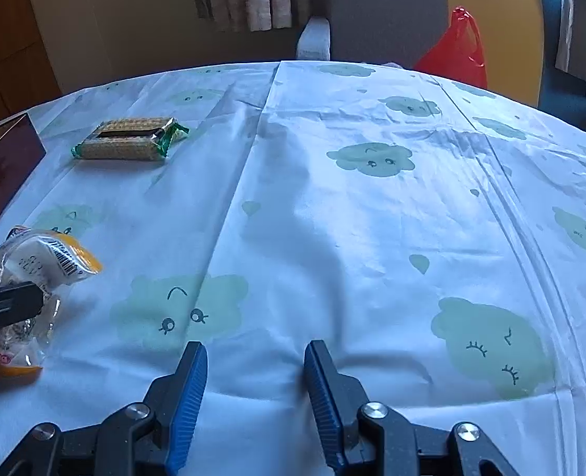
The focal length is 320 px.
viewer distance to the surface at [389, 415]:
0.074 m
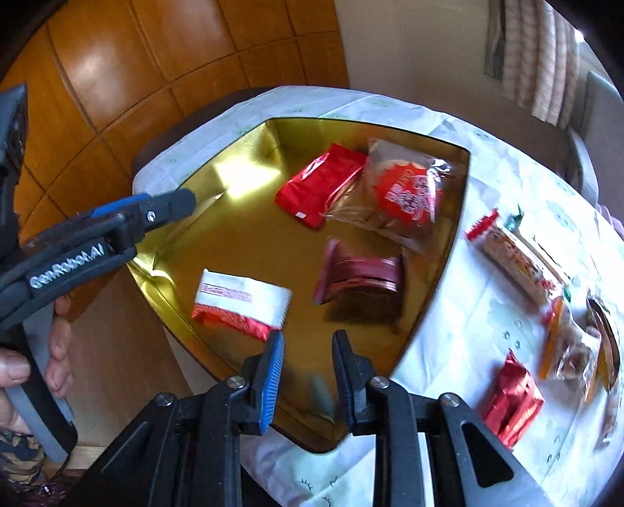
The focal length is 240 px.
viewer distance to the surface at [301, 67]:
1.045 m
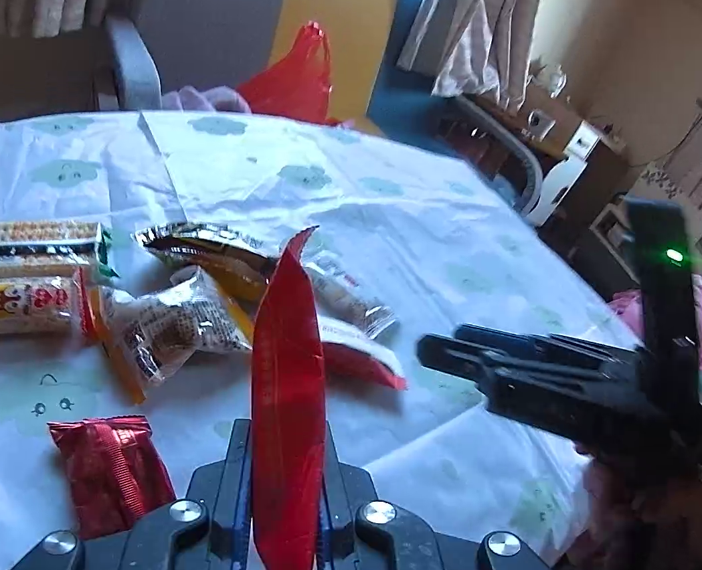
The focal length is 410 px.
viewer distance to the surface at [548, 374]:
0.170 m
